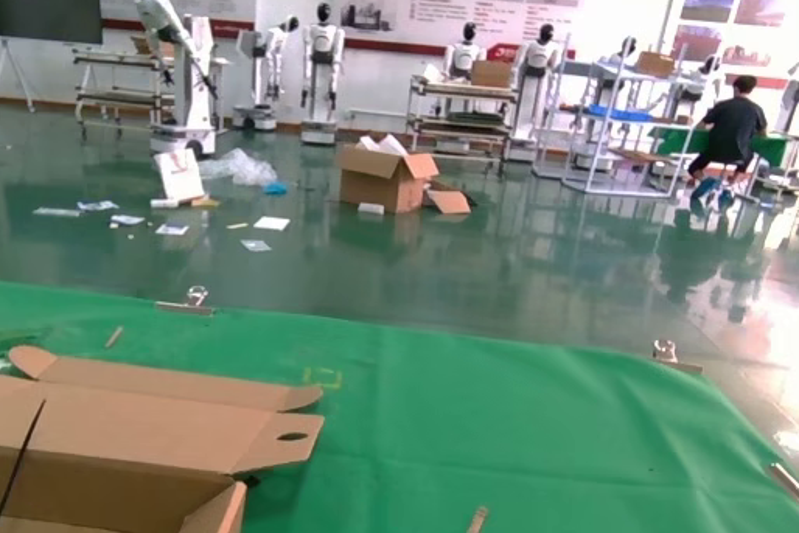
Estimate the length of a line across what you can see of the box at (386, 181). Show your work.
Physical size ≈ 56.0 cm
Edges: (340, 176), (424, 185)
Apparent size = sqrt((424 - 340)^2 + (185 - 176)^2) = 84 px
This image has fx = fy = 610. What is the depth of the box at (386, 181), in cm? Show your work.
Depth = focal length * physical size / apparent size = 610 * 56.0 / 84 = 406.7 cm
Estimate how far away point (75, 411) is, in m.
0.483
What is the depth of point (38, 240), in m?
3.155
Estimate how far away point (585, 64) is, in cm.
490.1
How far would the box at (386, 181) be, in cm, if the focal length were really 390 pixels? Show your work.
Depth = focal length * physical size / apparent size = 390 * 56.0 / 84 = 260.0 cm
